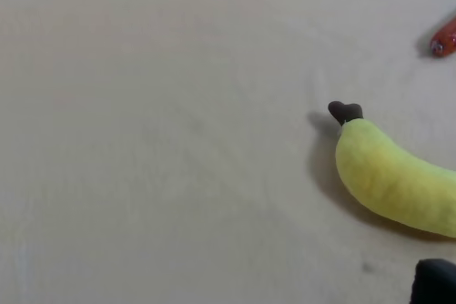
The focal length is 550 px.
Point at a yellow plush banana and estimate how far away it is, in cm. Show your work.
Position in the image: (392, 177)
Edges: (368, 209), (407, 151)
Apparent size = √((407 - 368)² + (209 - 151)²) = 70 px
True size ≈ 5.0 cm
Depth = focal length × true size / apparent size = 550 × 5.0 / 70 = 39.3 cm
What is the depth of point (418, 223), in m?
0.399
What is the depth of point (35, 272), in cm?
38.5
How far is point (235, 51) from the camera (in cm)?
52.2
